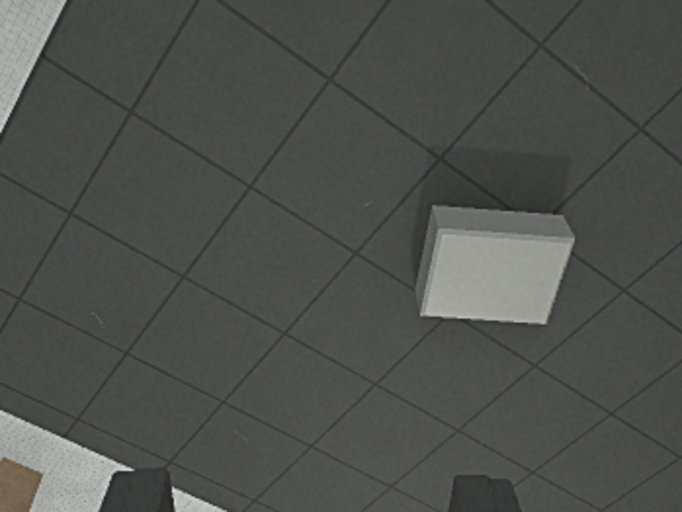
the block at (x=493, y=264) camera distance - 25.7 centimeters
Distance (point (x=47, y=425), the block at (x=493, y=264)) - 20.6 centimeters
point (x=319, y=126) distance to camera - 24.8 centimeters
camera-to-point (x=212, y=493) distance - 34.5 centimeters
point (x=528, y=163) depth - 25.8 centimeters
